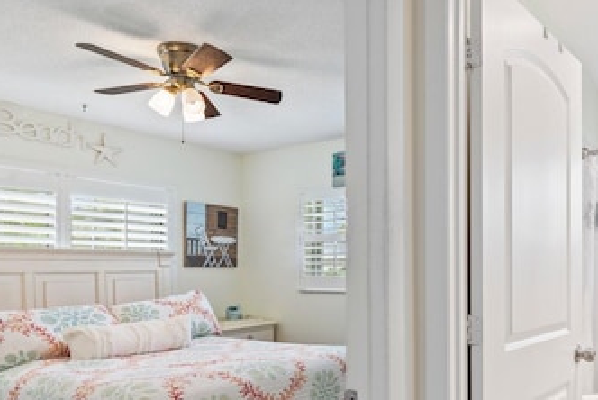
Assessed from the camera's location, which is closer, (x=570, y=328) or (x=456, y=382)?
(x=456, y=382)

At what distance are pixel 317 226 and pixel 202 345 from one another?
1.65 meters

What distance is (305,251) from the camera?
5.01 meters

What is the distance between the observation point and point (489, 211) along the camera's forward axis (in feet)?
4.44

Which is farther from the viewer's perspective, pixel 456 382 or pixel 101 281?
pixel 101 281

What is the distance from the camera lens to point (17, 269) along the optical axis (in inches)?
151

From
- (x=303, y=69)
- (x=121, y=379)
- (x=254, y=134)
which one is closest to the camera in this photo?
(x=121, y=379)

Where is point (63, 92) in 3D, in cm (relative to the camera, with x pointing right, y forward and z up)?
(-143, 381, 64)

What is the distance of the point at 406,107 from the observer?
1.34 m

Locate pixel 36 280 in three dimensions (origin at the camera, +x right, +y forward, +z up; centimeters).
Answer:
(-170, 393, -56)

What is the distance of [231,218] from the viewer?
539 cm

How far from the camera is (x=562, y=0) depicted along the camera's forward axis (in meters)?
2.09

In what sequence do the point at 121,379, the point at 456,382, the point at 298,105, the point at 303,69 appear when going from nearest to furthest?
the point at 456,382 < the point at 121,379 < the point at 303,69 < the point at 298,105

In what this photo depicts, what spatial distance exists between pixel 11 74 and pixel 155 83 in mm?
1023

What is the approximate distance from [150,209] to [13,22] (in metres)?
2.14

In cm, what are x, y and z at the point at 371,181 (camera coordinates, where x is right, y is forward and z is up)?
(18, 129, 4)

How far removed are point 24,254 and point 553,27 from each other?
3.47 metres

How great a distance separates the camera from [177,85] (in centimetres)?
304

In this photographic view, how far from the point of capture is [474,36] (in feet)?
4.62

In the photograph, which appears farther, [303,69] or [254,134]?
[254,134]

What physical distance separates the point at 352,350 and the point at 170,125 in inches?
139

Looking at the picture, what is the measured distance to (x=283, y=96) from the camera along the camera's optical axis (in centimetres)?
373

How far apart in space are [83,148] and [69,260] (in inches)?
34.2
